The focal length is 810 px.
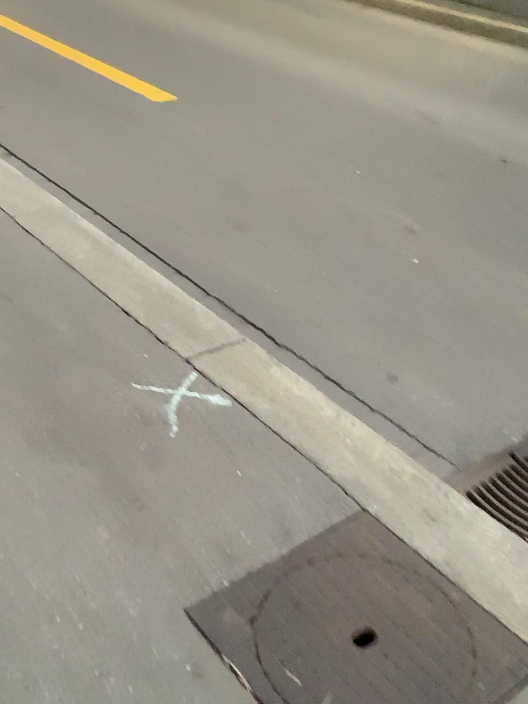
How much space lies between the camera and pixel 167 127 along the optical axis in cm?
461

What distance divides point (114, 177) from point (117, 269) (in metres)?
1.10

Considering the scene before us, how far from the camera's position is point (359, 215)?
3.67m

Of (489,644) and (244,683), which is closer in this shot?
(244,683)

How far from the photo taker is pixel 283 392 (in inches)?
93.7

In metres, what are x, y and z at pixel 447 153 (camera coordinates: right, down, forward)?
(1.01, -1.09, 4.45)

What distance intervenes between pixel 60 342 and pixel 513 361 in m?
1.48

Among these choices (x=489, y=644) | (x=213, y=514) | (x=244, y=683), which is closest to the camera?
(x=244, y=683)

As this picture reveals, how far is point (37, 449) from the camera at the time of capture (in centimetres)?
205

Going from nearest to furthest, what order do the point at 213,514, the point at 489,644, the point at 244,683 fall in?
the point at 244,683
the point at 489,644
the point at 213,514

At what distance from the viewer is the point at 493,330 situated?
288 cm

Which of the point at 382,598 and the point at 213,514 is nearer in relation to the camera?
the point at 382,598

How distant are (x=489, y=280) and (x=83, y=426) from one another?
179cm

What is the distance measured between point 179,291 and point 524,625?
5.45 ft

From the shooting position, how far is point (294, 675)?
156cm

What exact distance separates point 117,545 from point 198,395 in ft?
2.01

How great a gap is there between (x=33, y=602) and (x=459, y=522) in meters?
0.99

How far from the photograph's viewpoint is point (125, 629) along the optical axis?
161 centimetres

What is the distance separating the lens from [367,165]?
4227mm

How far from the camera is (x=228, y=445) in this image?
2142 mm

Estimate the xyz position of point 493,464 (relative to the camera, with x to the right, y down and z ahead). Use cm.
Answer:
(65, 32, 230)

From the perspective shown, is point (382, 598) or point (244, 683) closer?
point (244, 683)

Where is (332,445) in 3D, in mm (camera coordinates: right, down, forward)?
(184, 250, 2169)
